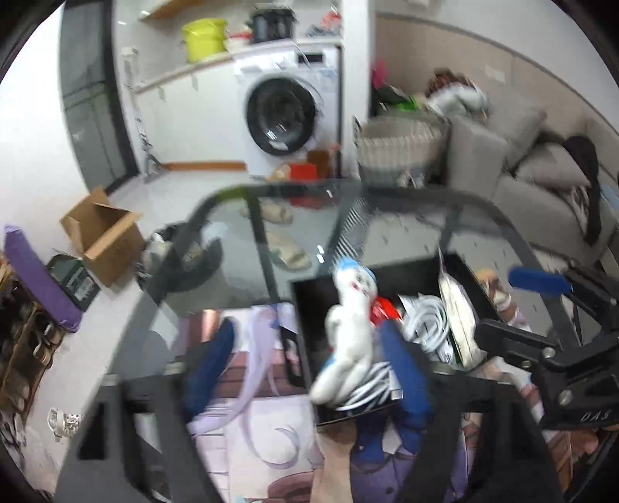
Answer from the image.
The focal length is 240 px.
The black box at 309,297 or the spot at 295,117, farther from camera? spot at 295,117
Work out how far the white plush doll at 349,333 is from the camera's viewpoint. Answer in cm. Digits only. 15.2
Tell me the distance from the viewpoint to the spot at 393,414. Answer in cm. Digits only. 17.1
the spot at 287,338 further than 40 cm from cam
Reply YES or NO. NO
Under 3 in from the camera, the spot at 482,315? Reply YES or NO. NO
